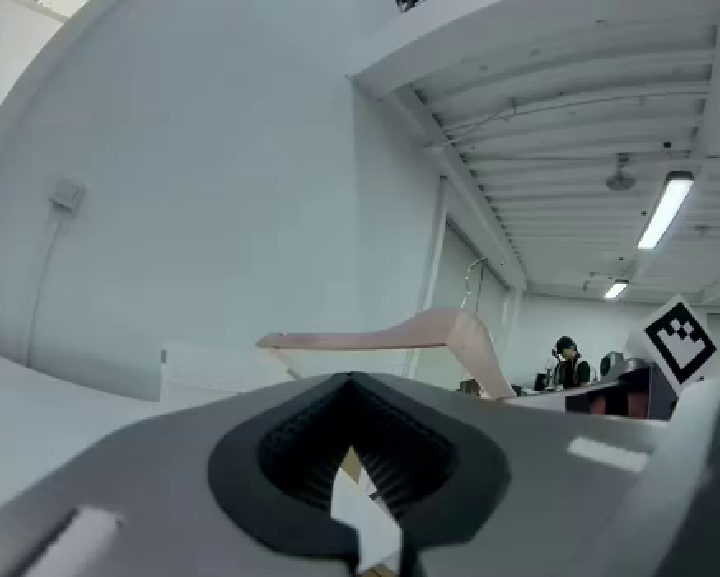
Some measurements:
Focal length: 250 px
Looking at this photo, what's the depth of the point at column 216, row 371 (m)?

0.65m

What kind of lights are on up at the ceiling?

Long, bright white light fixtures

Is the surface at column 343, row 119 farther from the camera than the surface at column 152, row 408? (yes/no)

Yes

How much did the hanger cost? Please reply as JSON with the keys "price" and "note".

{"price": null, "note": "The photo doesn't show what the hanger cost."}

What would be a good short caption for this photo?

Wooden hanger in a white room

